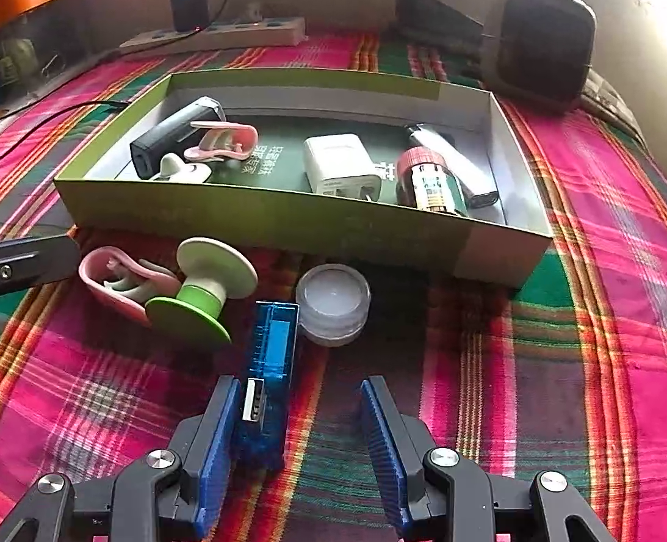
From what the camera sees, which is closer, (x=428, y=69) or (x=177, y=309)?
(x=177, y=309)

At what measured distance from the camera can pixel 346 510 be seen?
10.0cm

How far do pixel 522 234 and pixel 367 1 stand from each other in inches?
18.58

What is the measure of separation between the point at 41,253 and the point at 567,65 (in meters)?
0.432

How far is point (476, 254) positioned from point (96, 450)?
0.553 feet

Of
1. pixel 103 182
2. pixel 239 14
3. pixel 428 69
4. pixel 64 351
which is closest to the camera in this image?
pixel 64 351

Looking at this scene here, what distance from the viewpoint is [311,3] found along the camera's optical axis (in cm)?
44.3

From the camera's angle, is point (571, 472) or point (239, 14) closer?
point (571, 472)

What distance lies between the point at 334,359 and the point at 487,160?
174 millimetres

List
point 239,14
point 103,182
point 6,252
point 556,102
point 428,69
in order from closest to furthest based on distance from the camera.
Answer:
point 6,252
point 103,182
point 556,102
point 428,69
point 239,14

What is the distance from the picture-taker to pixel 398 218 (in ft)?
0.469

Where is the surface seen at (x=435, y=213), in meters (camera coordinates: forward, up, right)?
(0.138, 0.022, 0.039)

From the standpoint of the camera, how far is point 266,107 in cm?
26.0

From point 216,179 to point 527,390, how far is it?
0.190 metres

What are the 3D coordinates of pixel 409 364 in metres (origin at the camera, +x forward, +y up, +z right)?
(0.136, -0.035, 0.029)

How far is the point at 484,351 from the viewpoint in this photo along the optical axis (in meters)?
0.140

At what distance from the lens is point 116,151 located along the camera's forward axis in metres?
0.202

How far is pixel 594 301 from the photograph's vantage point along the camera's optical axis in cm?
15.9

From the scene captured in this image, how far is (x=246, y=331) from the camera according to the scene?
0.142 metres

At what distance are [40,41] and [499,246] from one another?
67.4 cm

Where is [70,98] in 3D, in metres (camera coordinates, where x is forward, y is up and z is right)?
(0.331, 0.213, -0.305)

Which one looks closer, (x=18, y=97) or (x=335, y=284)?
(x=335, y=284)

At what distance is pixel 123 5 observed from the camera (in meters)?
0.437
